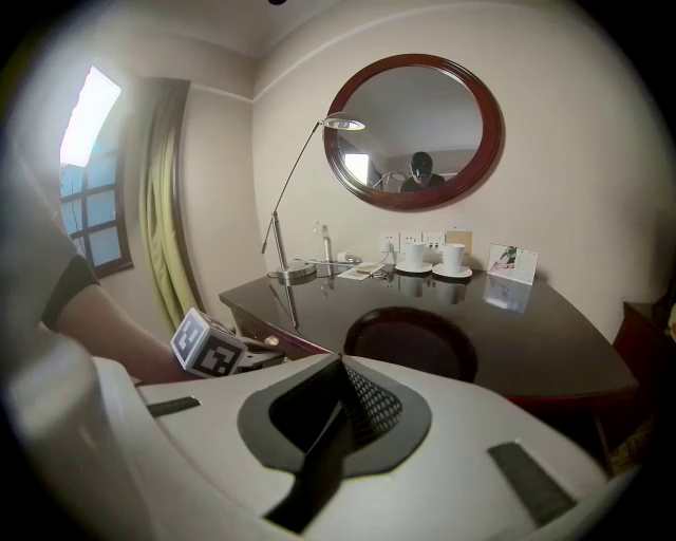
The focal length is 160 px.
In the actual world, the surface at [401, 338] is how far from the surface at [439, 148] (inches)?
27.5 in
At what distance from the camera does the surface at [439, 148] appear (inches)?
18.1 in
Can you tell how far the surface at [435, 341] is from the camera (inches)?
9.2 in
